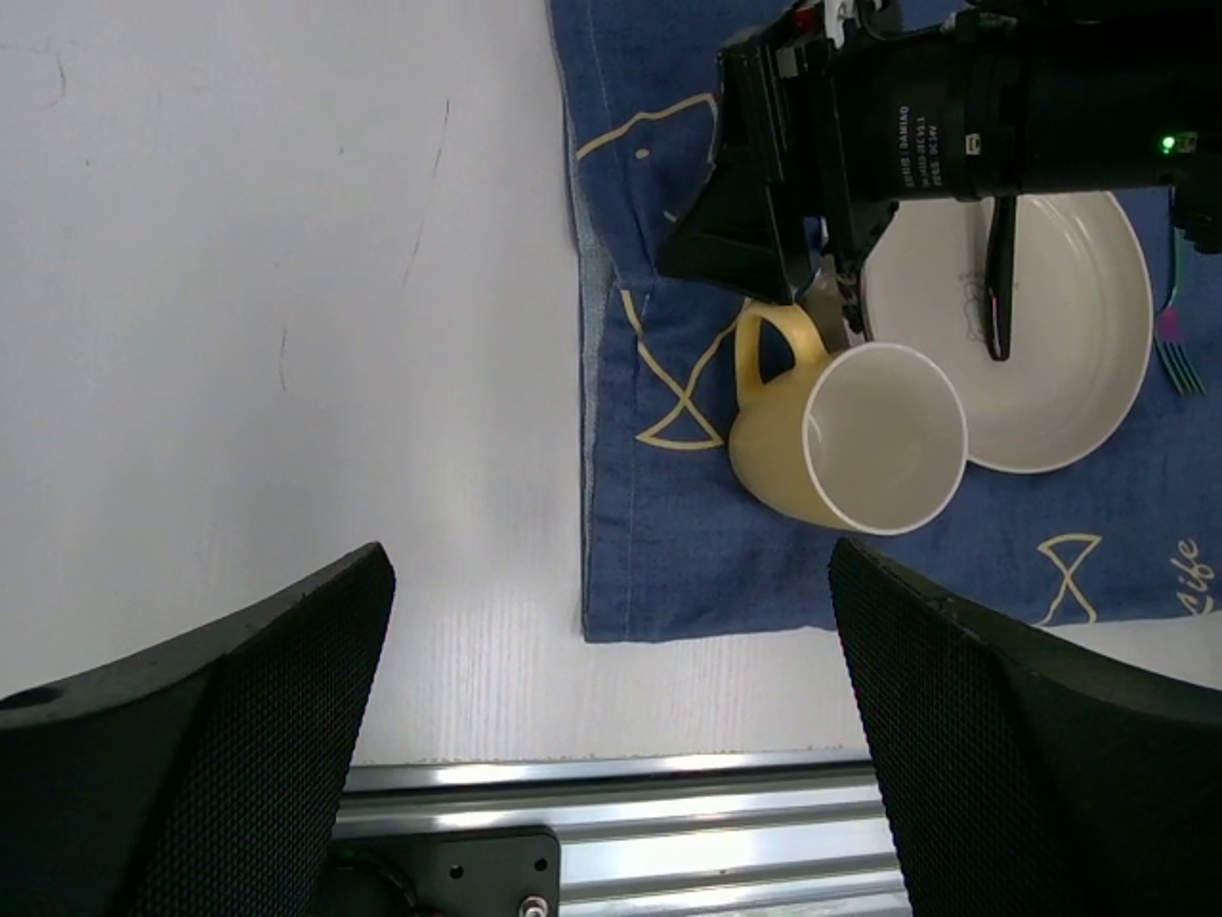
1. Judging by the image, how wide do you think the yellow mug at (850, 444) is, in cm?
For the yellow mug at (850, 444), the width is 11.2 centimeters.
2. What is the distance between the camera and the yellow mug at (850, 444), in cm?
Looking through the camera, the yellow mug at (850, 444) is about 36.4 centimeters away.
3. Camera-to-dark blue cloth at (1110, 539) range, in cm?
Looking through the camera, the dark blue cloth at (1110, 539) is about 44.8 centimeters away.
